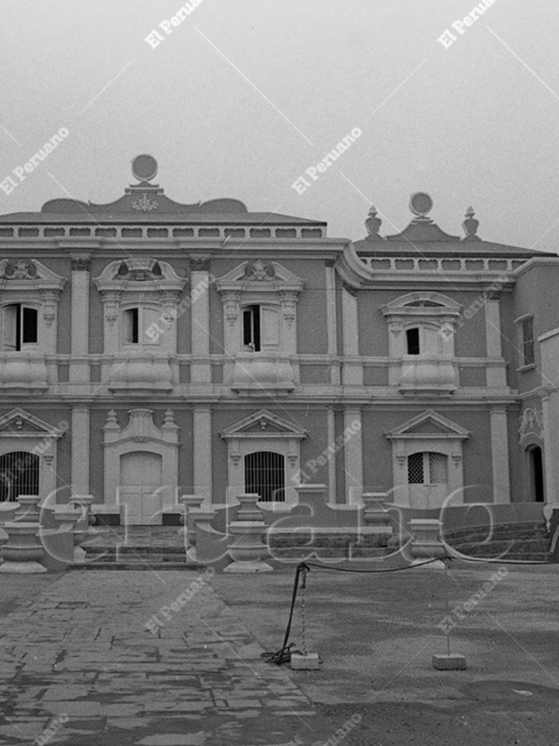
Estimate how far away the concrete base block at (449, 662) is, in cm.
857.8
